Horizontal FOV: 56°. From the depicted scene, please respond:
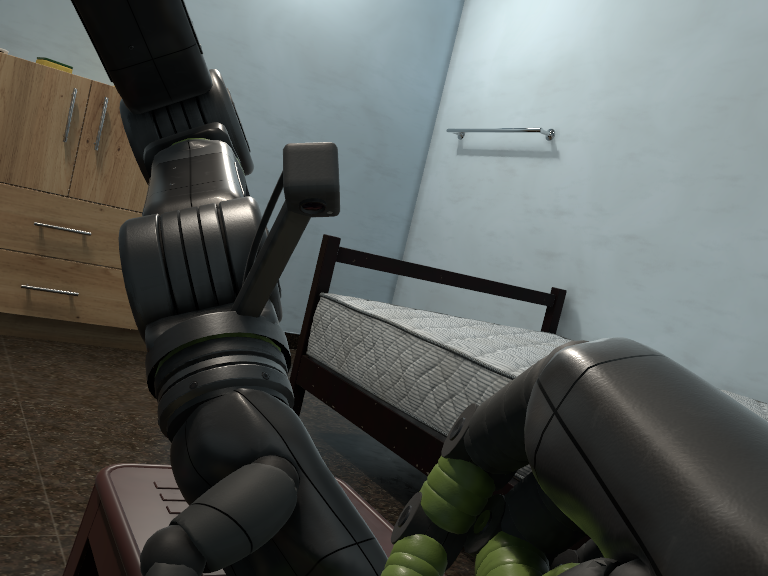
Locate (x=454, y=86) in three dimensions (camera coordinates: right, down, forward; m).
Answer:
(0.329, -0.941, 3.395)

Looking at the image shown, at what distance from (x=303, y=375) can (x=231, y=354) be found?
1.746 metres

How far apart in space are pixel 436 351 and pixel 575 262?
1.212 m

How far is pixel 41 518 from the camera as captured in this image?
121.4 cm

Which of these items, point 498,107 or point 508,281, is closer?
point 508,281

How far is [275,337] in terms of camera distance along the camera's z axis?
32.9 centimetres

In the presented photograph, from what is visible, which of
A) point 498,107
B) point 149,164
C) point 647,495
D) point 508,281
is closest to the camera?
point 647,495

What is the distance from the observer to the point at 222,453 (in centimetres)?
28.8

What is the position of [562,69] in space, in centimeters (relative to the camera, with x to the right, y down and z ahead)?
(69.0, -84.5, 280.9)

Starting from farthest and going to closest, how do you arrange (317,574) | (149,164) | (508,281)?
1. (508,281)
2. (149,164)
3. (317,574)

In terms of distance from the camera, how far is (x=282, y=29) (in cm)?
301.4

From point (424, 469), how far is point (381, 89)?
7.202 feet

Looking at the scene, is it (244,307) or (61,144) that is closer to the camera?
(244,307)

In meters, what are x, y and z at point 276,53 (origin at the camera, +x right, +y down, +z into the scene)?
(-0.447, -0.974, 3.020)

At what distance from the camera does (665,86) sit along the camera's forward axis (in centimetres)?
239.0

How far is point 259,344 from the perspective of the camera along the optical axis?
1.055ft

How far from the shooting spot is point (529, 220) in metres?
2.825

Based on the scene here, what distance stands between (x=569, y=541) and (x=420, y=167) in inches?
133.19

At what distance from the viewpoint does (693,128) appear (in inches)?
89.55

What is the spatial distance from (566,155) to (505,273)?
511 millimetres

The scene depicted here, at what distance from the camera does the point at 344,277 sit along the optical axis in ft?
11.079

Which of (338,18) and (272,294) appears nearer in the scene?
(272,294)

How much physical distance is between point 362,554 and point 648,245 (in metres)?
2.254
